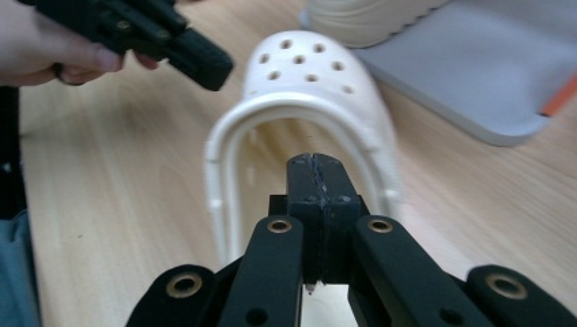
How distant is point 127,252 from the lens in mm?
228

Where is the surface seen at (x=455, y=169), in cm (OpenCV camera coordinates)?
(11.5, 0.4, 20.2)

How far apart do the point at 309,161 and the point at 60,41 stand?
206 mm

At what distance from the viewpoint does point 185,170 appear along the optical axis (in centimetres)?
25.6

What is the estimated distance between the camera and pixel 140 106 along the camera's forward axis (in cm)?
31.5

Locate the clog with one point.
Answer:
[300,108]

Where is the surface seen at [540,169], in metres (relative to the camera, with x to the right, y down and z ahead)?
(0.164, 0.003, 0.189)

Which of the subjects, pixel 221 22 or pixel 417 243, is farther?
pixel 221 22

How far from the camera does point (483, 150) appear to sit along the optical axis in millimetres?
204

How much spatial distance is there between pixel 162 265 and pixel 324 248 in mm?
178

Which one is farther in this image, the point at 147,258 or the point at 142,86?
the point at 142,86

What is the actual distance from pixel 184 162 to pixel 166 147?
0.096 ft

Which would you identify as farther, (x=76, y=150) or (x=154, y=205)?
(x=76, y=150)

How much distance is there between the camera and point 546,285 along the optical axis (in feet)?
0.519

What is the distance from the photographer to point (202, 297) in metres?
0.054

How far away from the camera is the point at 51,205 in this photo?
0.895ft

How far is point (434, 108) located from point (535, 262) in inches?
4.67

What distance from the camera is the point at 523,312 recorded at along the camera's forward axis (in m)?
0.049
